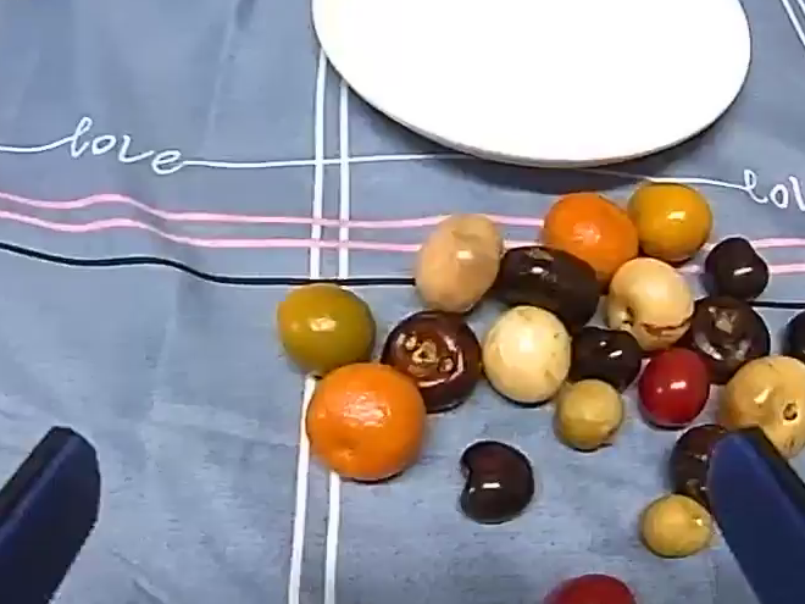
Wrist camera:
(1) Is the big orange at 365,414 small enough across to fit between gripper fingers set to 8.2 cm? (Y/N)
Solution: Y.
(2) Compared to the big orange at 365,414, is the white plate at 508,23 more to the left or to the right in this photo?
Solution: Right.
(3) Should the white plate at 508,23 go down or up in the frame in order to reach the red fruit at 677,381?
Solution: Down.
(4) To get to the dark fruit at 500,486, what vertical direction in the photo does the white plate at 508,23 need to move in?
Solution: Down.
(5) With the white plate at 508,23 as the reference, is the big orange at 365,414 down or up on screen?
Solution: Down.
